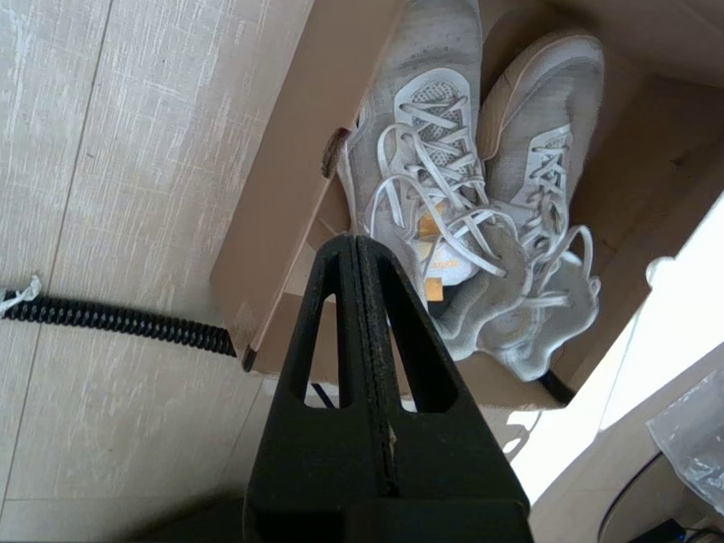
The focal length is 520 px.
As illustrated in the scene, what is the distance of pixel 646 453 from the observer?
0.851 m

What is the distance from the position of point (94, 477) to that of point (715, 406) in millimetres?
891

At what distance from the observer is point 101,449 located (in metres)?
0.424

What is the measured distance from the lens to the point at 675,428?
33.54 inches

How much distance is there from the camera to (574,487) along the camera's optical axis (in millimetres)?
812

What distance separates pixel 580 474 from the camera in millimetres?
802

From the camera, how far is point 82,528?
18.12 inches

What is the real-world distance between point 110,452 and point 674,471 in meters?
0.893

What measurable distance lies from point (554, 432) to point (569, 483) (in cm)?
12.8

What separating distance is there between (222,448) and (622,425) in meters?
0.594

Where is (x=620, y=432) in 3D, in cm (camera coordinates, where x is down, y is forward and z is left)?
(23.4, 79.4, -37.2)

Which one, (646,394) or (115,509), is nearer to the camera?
(115,509)

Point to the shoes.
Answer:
(460, 213)

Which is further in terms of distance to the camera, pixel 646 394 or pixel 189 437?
pixel 646 394

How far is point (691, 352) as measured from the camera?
773mm

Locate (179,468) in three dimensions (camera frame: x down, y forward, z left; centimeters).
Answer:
(18.4, 47.0, 17.1)

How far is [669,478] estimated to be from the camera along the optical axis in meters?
0.914
